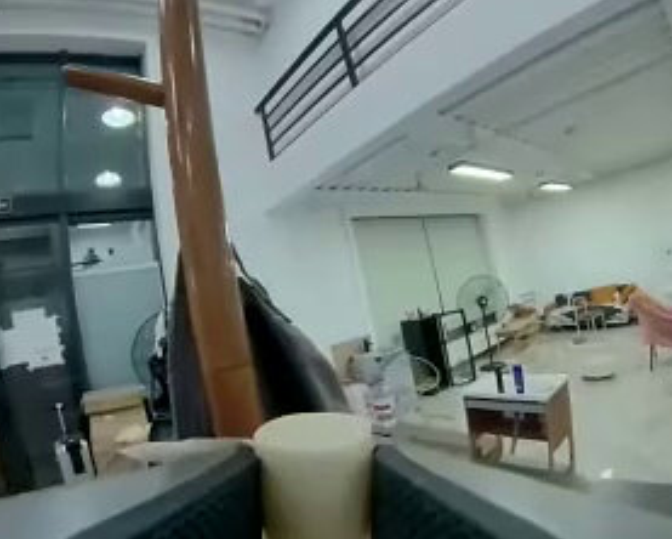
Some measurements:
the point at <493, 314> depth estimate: 5.3 meters
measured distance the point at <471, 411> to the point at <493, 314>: 3.4 meters
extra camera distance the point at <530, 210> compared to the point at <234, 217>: 2.2 meters
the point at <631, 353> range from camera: 3.8 meters
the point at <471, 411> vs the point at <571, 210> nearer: the point at <471, 411>
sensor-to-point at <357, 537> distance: 0.1 meters
